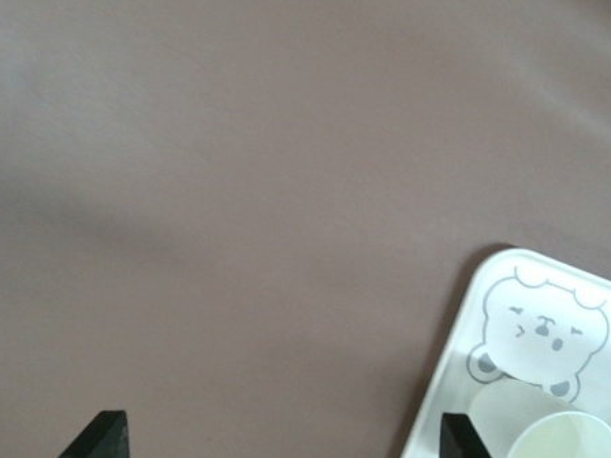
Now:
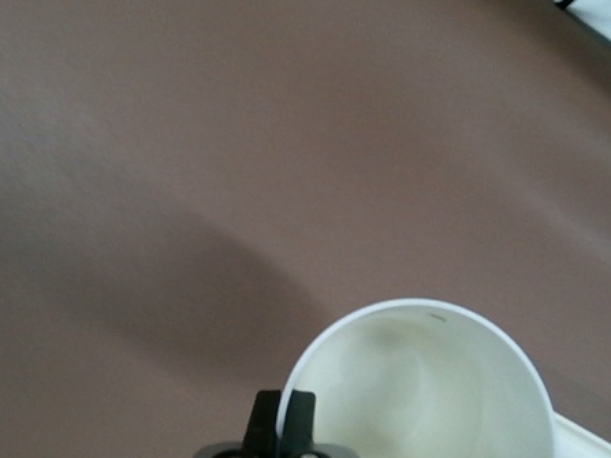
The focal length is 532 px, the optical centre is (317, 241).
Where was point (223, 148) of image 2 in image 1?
[323, 114]
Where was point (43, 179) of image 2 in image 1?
[186, 165]
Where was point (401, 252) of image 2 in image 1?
[476, 176]
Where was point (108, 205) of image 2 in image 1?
[242, 177]
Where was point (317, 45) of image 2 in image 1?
[386, 9]
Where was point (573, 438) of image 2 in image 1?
out of view
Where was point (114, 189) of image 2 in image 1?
[243, 163]
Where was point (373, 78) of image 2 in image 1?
[437, 31]
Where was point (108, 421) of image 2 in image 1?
[275, 339]
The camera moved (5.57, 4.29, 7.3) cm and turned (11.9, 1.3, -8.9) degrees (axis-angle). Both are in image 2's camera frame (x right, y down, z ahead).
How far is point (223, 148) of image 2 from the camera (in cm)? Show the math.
Match in image 1: (323, 114)
Lens distortion: small
Without the rotation = (323, 114) rotated by (-11.9, -1.3, 8.9) degrees = (322, 228)
Disparity in x = 322 - 223 = 99 px
Pixels from centre = 322 - 317 = 5 px
Depth = (focal length * move right - pixels from centre * move ahead) / disparity = (532 * 5.57 - 5 * 7.3) / 99 = (2963.24 - 36.5) / 99 = 2926.74 / 99 = 29.6 cm
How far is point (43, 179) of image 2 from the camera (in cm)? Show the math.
Match in image 1: (186, 165)
Lens distortion: small
Without the rotation = (186, 165) rotated by (-11.9, -1.3, 8.9) degrees = (179, 255)
Disparity in x = 179 - 43 = 136 px
Pixels from centre = 179 - 317 = -138 px
Depth = (focal length * move right - pixels from centre * move ahead) / disparity = (532 * 5.57 - (-138) * 7.3) / 136 = (2963.24 - (-1007.4)) / 136 = 3970.64 / 136 = 29.2 cm
